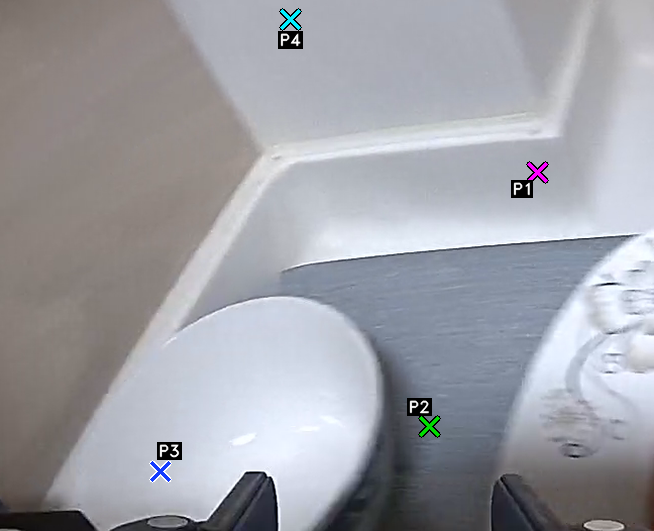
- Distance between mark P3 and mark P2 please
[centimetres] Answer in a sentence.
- It's about 10.2 cm.
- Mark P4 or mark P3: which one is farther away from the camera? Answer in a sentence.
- My answer is mark P4.
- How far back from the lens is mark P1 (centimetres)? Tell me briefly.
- Roughly 30.8 cm.
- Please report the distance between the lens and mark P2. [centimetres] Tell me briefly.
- Roughly 27.5 cm from the viewpoint.
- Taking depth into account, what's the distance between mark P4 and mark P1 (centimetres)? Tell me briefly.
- Just about 12.3 cm.
